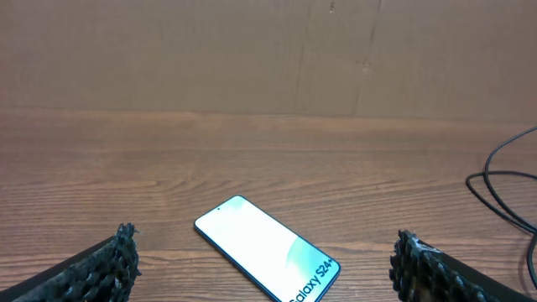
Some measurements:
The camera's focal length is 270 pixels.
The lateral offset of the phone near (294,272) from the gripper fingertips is 2.5 centimetres to the right.
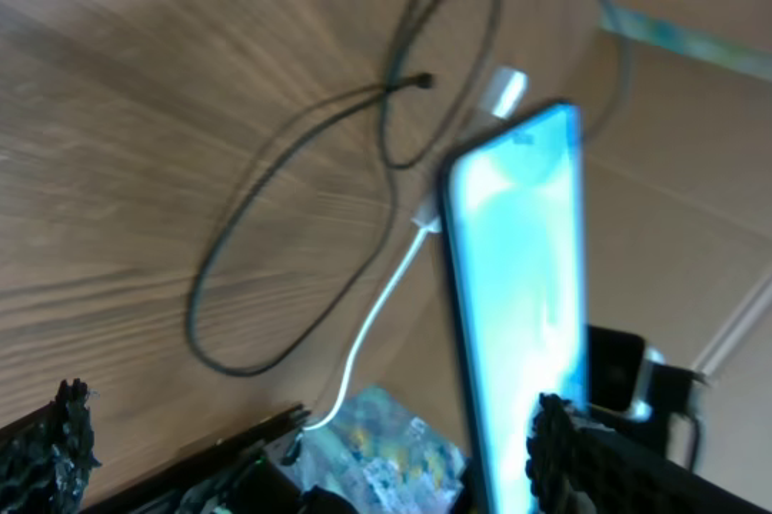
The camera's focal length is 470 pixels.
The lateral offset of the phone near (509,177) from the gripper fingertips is 5.4 centimetres to the right.
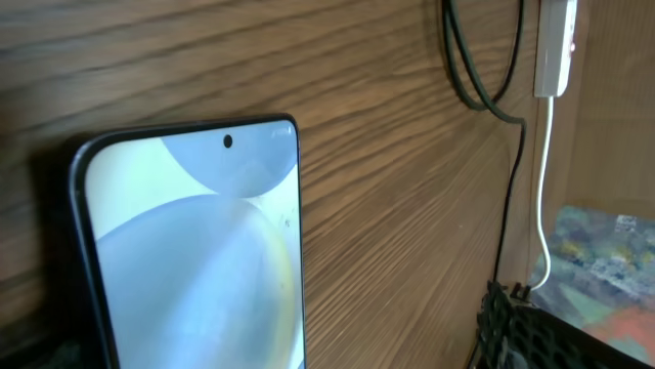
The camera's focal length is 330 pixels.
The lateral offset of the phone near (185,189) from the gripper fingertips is 3.5 centimetres to the left.
